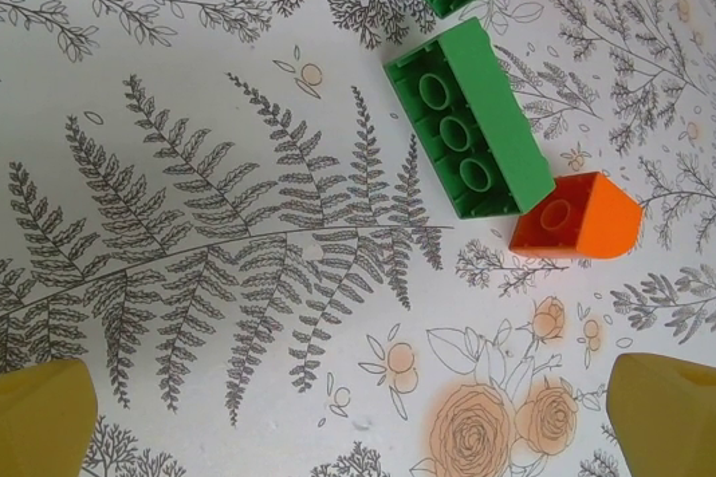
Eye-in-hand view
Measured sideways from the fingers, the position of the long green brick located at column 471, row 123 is 4.0cm to the right.
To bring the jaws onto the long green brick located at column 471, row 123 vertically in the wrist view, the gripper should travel 1.6cm up.
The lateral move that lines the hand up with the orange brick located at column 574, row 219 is 8.1cm to the right.
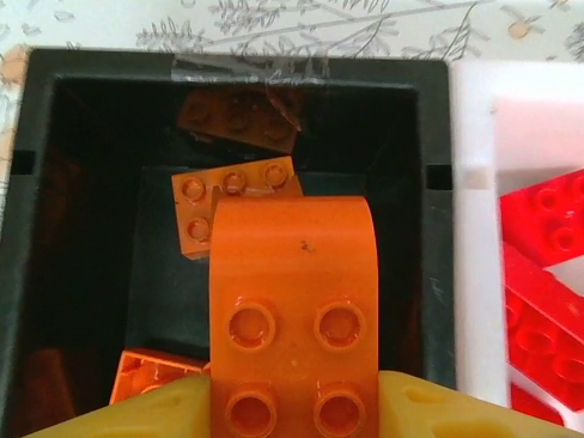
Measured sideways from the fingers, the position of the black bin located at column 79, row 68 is 6.0cm to the left.
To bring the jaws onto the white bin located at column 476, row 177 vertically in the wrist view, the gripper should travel 2.9cm up.
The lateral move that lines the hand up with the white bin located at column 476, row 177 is 4.9cm to the right.
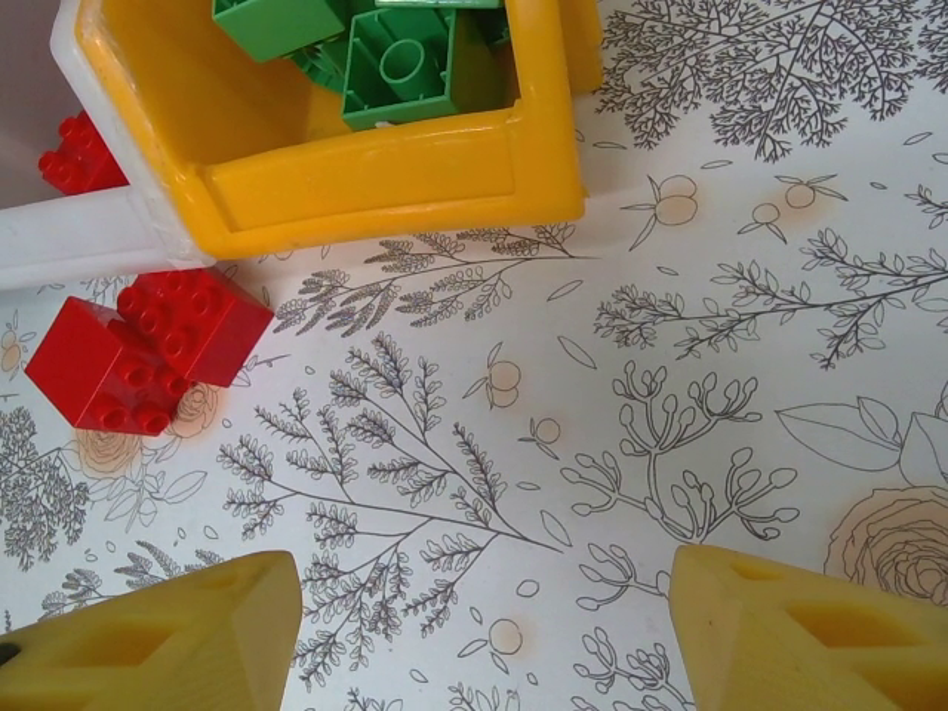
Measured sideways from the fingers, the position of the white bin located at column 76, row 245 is 13.8cm to the left.
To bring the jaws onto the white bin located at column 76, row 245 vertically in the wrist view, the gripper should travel 2.3cm up.
